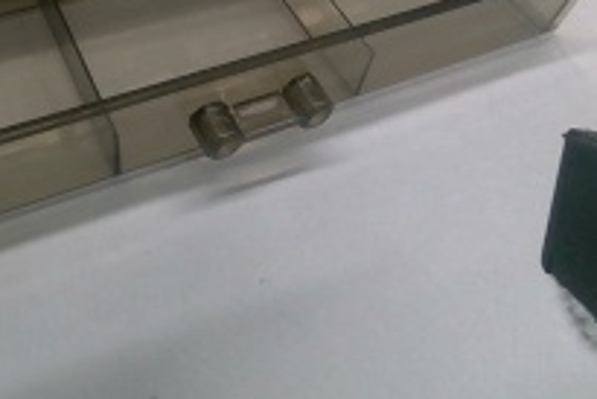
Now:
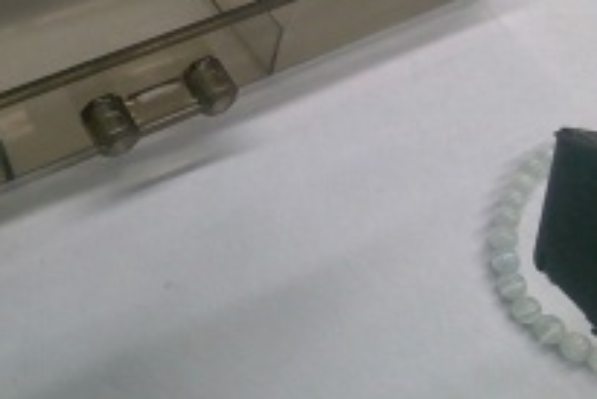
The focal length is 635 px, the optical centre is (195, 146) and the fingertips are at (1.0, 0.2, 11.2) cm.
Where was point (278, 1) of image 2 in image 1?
[371, 28]
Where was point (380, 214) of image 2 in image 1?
[459, 230]
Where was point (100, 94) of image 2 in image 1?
[210, 101]
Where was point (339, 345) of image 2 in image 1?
[421, 347]
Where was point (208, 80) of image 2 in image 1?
[307, 95]
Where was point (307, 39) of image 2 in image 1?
[393, 64]
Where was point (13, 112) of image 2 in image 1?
[128, 112]
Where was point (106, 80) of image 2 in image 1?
[213, 89]
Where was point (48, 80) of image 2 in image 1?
[162, 85]
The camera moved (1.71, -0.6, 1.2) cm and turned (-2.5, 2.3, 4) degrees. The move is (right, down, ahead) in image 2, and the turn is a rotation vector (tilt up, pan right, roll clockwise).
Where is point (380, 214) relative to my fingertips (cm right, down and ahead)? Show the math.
Same point in image 1: (459, 230)
Lens distortion: small
With the camera's turn undone = (459, 230) rotated by (2.5, -2.3, -4) degrees = (433, 184)
Shift in x = 433 - 380 = 53 px
Pixels from centre = 433 - 195 = 238 px
Depth = (focal length · move right - pixels from centre · move ahead) / shift = (635 · 1.71 - 238 · 1.2) / 53 = (1085.85 - 285.6) / 53 = 800.25 / 53 = 15.1 cm
Right of the camera = (x - centre x) · depth / focal length = (380 - 195) · 15.1 / 635 = 4.4 cm
Down from the camera = (y - centre y) · depth / focal length = (214 - 146) · 15.1 / 635 = 1.6 cm
Offset = (right, down, depth) - fingertips = (4.4, 1.6, 15.1) - (1.0, 0.2, 11.2) = (3.4, 1.4, 3.9) cm
If I closed now, would that point be between the fingertips? no
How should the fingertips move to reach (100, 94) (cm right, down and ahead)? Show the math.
Same point in image 1: (210, 101)
Lens distortion: small
With the camera's turn undone = (210, 101) rotated by (2.5, -2.3, -4) degrees = (180, 73)
Shift in x = 180 - 100 = 80 px
Pixels from centre = 180 - 195 = -15 px
Depth = (focal length · move right - pixels from centre · move ahead) / shift = (635 · 1.71 - (-15) · 1.2) / 80 = (1085.85 - (-18)) / 80 = 1103.85 / 80 = 13.8 cm
Right of the camera = (x - centre x) · depth / focal length = (100 - 195) · 13.8 / 635 = -2.1 cm
Down from the camera = (y - centre y) · depth / focal length = (94 - 146) · 13.8 / 635 = -1.1 cm
Offset = (right, down, depth) - fingertips = (-2.1, -1.1, 13.8) - (1.0, 0.2, 11.2) = (-3.1, -1.3, 2.6) cm
If I closed now, would that point be between the fingertips? no
